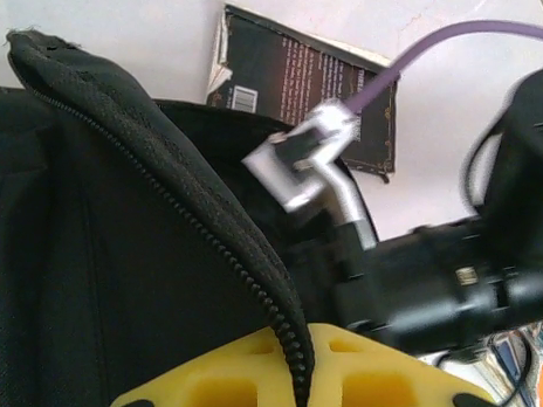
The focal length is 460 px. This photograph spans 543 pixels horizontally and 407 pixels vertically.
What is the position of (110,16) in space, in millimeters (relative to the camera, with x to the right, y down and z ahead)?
(-150, -174, 425)

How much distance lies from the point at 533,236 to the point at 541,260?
1.5cm

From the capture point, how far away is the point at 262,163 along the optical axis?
23.0 cm

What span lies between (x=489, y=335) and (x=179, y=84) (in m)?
0.34

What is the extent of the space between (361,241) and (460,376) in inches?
13.12

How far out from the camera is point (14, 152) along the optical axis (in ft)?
0.90

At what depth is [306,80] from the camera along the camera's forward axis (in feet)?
1.54

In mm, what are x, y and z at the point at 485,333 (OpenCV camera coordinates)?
(93, 57, 199)

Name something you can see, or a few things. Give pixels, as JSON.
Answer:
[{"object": "backpack", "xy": [98, 249]}]

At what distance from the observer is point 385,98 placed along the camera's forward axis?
1.648 feet

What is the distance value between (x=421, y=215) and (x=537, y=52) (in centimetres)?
38.0

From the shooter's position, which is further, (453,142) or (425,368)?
(453,142)

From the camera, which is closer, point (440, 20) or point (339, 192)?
point (339, 192)

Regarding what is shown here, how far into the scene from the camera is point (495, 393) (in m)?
0.46

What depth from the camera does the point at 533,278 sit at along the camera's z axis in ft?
0.62

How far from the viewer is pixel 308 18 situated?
20.15 inches

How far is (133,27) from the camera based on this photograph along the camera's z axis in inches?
16.93

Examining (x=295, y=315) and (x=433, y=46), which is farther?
(x=433, y=46)
